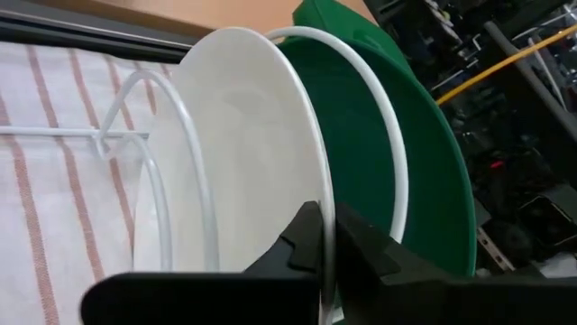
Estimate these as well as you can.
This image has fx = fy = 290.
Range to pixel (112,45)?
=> 13.1 inches.
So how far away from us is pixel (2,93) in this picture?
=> 9.9 inches.
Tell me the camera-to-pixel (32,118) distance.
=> 10.1 inches.
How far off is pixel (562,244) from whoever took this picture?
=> 11.1 inches.
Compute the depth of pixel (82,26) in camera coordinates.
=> 12.8 inches.
